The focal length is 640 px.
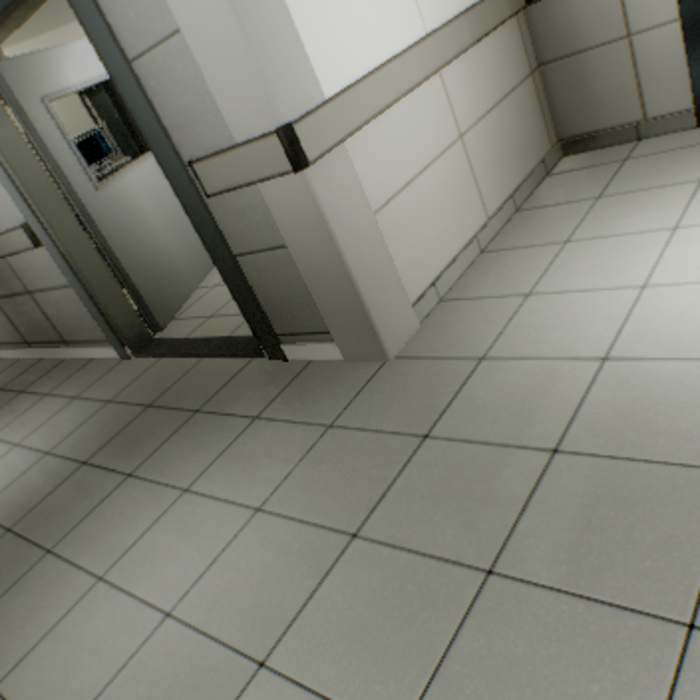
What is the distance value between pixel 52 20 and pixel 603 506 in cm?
806

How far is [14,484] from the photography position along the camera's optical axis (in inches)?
141

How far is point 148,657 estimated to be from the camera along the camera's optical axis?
201 cm

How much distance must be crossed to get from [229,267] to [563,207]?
192 cm

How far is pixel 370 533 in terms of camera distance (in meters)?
2.09

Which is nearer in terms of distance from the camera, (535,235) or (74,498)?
(74,498)

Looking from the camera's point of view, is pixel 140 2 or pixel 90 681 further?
pixel 140 2

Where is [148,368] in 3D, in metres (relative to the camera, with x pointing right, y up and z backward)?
(-1.40, -0.14, -4.30)

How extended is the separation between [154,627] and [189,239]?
12.9ft

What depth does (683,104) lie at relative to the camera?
153 inches

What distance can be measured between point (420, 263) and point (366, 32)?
1084mm

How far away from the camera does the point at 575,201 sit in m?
3.71

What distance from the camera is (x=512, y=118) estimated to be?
12.9 feet

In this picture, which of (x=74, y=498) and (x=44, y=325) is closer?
(x=74, y=498)

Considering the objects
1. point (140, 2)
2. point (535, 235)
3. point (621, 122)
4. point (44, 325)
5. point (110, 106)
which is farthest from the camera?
point (110, 106)

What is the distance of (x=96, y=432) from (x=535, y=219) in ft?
9.41

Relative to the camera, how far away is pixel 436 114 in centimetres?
335

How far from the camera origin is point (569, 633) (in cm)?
154

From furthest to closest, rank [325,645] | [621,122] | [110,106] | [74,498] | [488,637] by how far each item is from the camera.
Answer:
[110,106], [621,122], [74,498], [325,645], [488,637]

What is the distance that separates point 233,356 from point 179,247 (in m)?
1.87

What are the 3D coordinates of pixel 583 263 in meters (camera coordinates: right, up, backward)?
(1.08, 0.40, -3.06)

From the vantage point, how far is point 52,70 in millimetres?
4393

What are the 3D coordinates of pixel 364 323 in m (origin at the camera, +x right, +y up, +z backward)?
(0.06, 0.12, -2.95)
